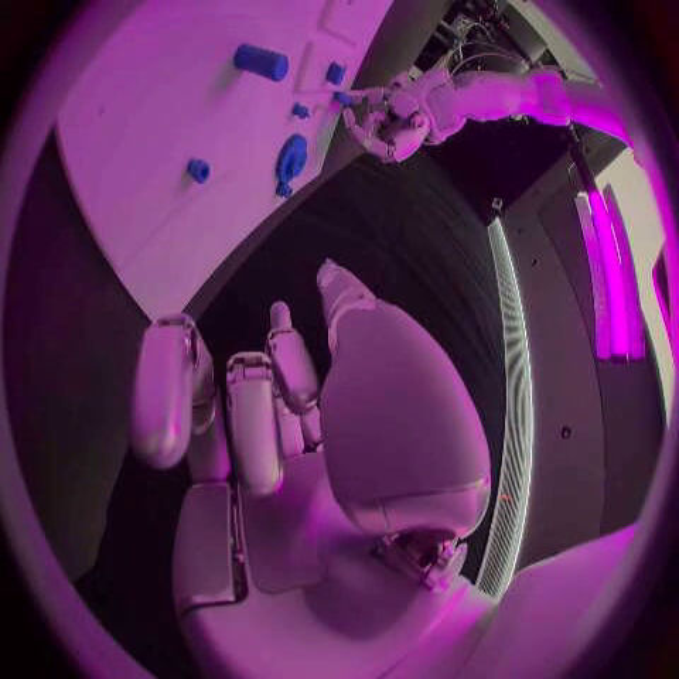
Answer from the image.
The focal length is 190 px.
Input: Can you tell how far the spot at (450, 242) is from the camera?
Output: Around 54.9 inches.
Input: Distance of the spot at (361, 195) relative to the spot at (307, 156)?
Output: 36.2 inches
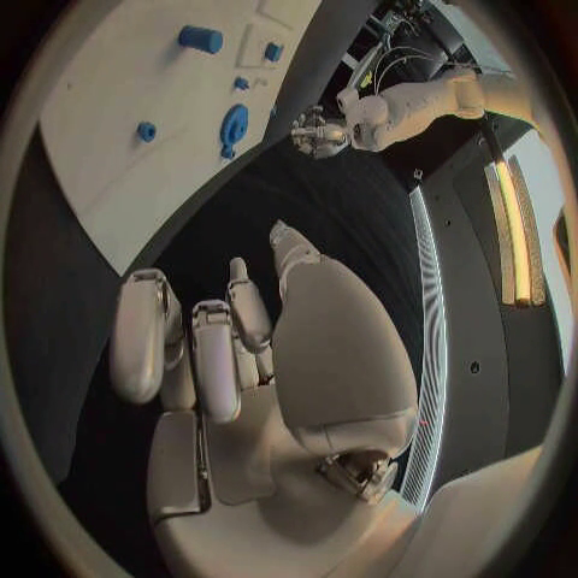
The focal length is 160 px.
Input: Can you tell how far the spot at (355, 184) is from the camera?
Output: Around 51.7 inches.
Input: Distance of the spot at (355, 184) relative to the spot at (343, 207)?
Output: 15.6 inches
